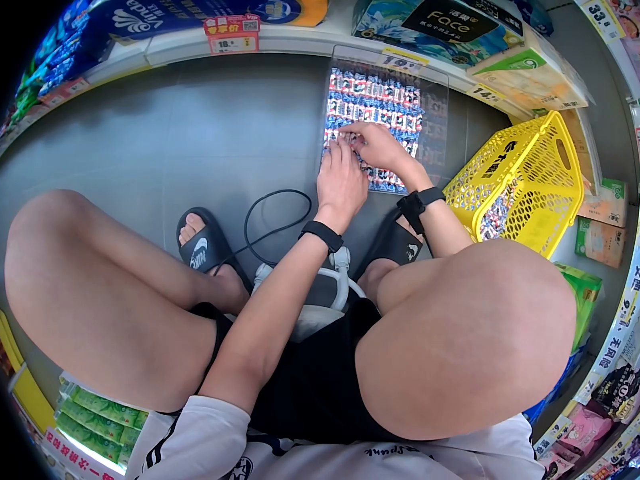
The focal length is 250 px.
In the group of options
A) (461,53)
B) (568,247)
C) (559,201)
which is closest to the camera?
(461,53)

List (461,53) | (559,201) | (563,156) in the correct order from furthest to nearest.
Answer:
(559,201), (563,156), (461,53)

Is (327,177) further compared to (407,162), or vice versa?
(327,177)

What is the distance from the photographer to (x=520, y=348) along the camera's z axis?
7.1cm

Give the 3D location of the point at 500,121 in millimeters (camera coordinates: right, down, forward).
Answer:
(548, -388, 553)

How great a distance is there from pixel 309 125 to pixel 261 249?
1.031ft

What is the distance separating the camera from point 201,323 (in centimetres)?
25.8

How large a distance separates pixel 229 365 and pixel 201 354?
0.114 feet

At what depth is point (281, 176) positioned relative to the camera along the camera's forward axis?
1.778ft

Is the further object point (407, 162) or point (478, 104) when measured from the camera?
point (478, 104)

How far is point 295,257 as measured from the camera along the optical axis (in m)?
0.339

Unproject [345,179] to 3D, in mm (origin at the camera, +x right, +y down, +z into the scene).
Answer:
(42, -105, 415)

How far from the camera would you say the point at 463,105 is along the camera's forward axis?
21.83 inches

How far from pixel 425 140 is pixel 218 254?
538mm

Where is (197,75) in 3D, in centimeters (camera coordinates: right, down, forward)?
(-32.9, -41.4, 46.5)

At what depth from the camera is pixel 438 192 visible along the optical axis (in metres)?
0.334

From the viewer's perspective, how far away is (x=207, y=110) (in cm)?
49.6

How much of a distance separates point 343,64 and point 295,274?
463 millimetres

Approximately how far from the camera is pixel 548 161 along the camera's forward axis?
1.498 feet

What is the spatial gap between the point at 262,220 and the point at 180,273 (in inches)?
12.17

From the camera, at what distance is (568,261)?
0.575m

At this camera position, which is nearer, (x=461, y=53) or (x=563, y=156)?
(x=461, y=53)

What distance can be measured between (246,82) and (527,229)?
2.800ft
